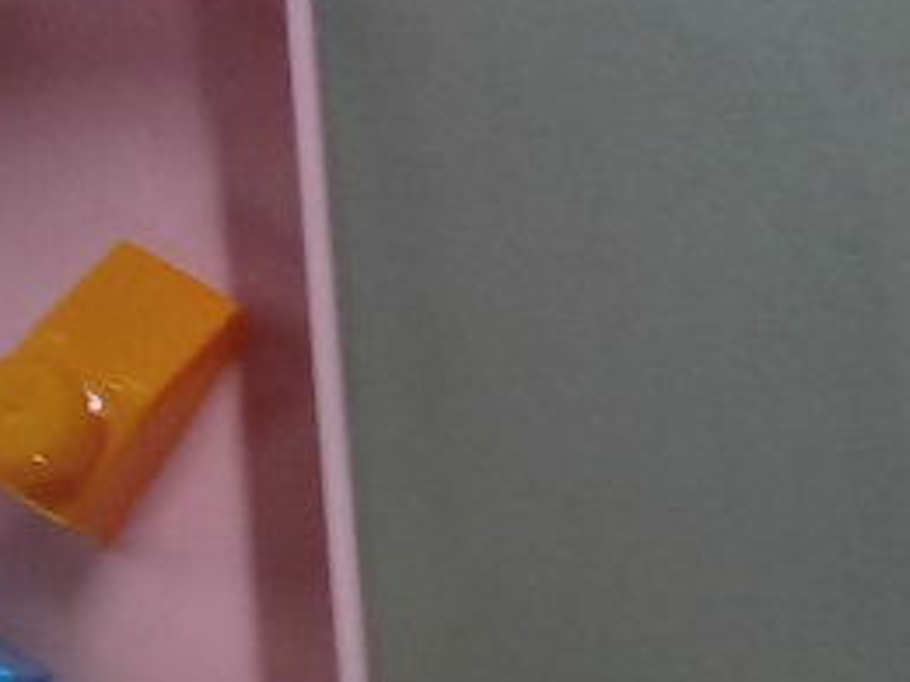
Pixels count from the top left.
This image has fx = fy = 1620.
Can I get the width of the orange block? No need to be exact. Reply in plain English.
Answer: A gripper closing on the orange block needs an opening of about 4 centimetres.
Camera-to-orange block range? No need to be exact. Reply in plain English.
Answer: From the viewpoint of this photo, the orange block is 33 centimetres away.
